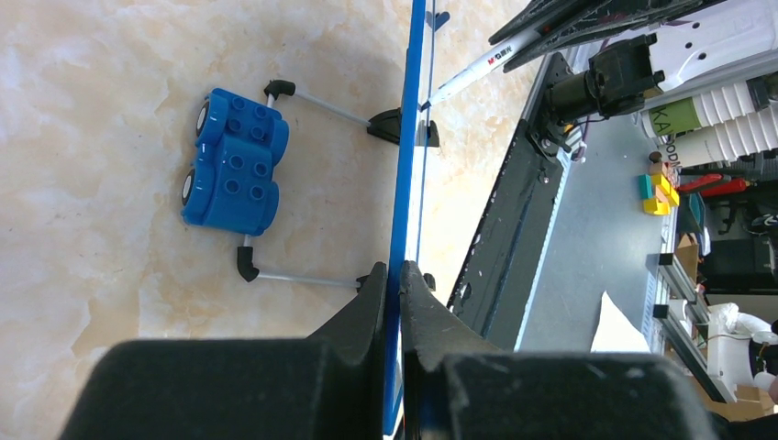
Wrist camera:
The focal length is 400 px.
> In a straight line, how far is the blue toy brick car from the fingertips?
147 mm.
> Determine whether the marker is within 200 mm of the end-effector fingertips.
Yes.
